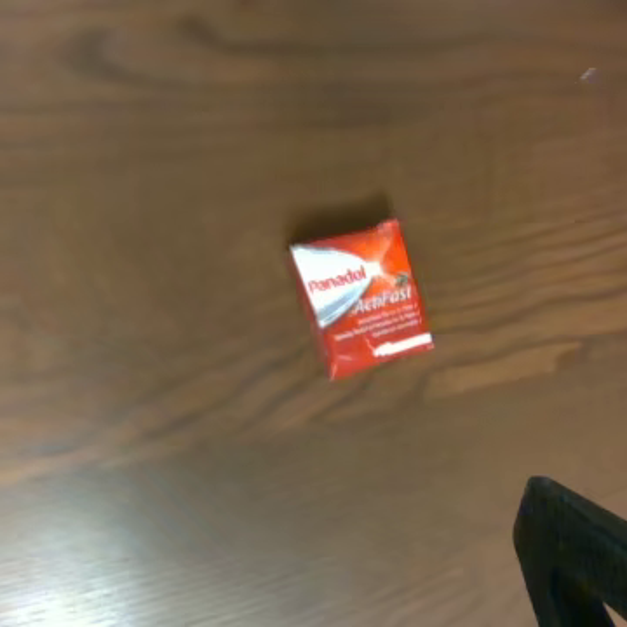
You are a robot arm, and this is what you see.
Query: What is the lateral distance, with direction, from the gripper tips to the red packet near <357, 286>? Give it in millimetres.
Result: Right 74 mm
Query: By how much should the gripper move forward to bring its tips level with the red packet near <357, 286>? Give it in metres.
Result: 0.255 m
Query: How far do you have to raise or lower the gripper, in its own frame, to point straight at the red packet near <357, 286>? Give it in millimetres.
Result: Down 61 mm
